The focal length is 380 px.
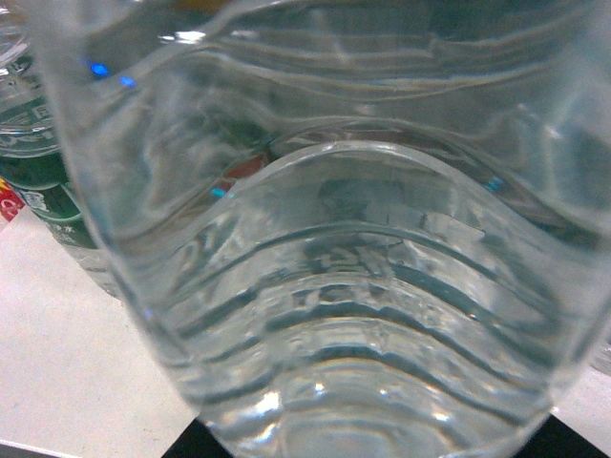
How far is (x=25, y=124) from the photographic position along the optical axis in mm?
132

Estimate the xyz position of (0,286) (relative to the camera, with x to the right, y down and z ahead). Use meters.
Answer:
(-0.206, 0.032, 0.252)

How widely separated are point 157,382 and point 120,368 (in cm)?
2.4

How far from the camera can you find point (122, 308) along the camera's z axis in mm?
235

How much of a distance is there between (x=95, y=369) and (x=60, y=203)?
4.12 inches

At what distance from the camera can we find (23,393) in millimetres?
205

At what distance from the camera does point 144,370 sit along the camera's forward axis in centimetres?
21.0

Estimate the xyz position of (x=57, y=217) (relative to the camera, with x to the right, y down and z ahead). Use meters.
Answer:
(-0.109, -0.009, 0.163)

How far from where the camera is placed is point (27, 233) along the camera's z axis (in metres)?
0.281

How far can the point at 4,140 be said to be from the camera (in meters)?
0.135

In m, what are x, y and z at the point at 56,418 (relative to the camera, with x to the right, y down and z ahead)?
(-0.131, 0.093, 0.196)

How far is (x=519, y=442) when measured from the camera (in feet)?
0.233

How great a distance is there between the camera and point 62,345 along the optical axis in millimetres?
222

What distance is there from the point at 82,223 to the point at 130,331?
0.085 m

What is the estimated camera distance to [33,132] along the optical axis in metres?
0.134

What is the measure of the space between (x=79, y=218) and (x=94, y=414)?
4.13 inches

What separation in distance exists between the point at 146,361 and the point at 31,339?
0.246 feet
